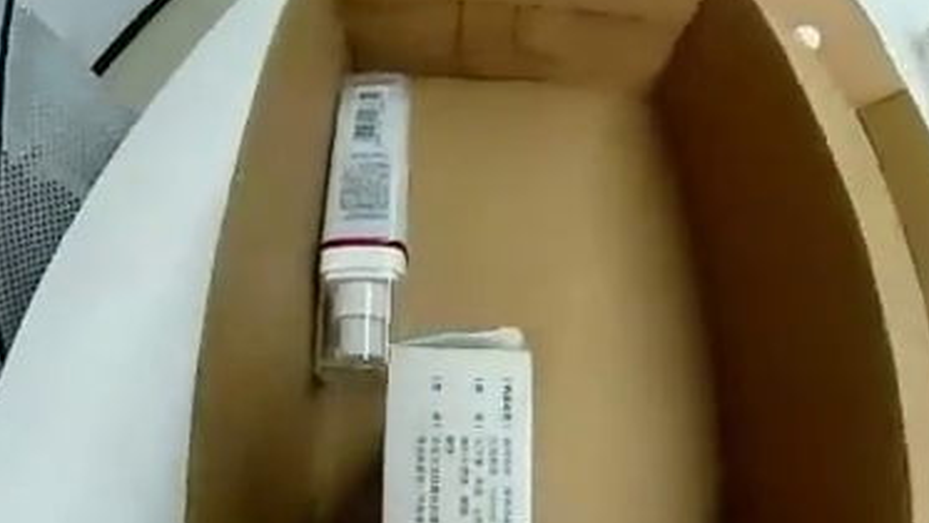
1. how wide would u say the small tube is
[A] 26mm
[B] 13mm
A
